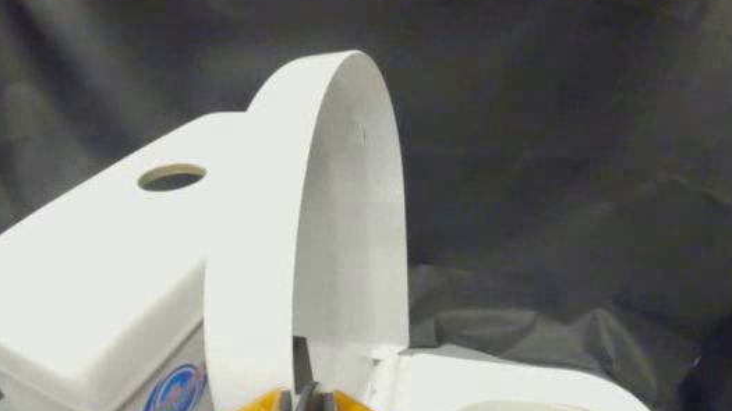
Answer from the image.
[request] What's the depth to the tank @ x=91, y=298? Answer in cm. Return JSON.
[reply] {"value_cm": 15.2}
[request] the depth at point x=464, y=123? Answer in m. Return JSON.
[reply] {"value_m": 0.890}
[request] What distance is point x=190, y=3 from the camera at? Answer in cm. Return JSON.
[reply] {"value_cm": 76.7}
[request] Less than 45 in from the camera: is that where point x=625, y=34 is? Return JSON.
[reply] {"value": true}
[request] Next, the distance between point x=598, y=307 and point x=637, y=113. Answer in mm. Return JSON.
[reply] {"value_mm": 627}
